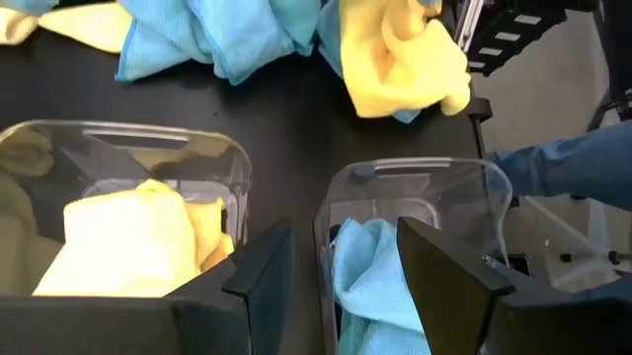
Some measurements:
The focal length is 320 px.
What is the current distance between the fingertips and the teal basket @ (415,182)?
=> Around 23.1 cm
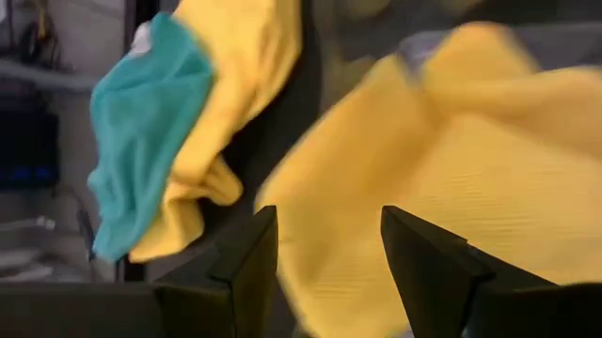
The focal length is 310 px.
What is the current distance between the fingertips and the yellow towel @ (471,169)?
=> Around 10.4 cm
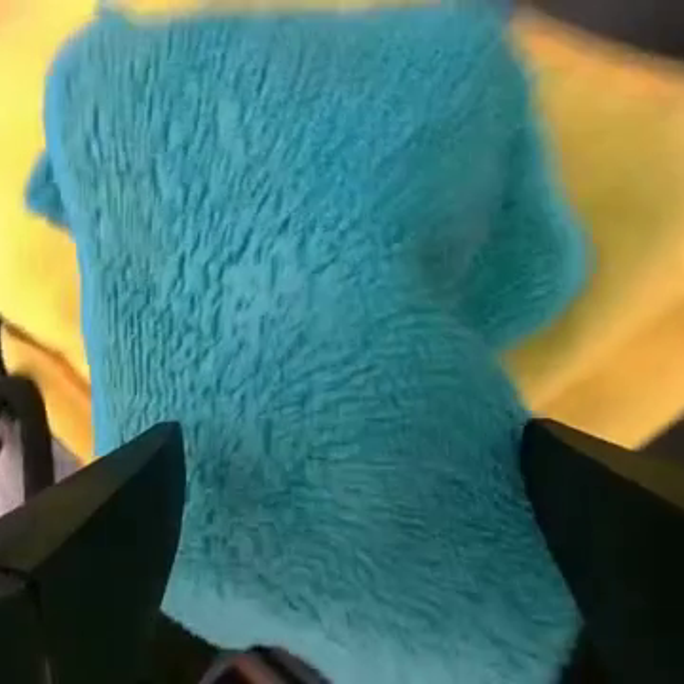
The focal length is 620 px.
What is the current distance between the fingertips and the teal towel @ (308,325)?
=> Around 2.4 cm
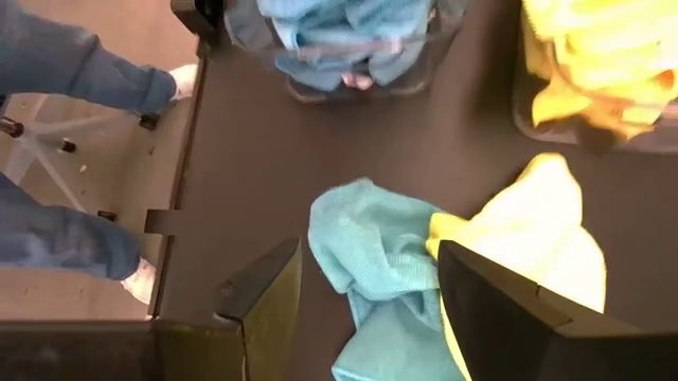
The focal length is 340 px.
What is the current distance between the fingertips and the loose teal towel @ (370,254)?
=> Around 11.1 cm
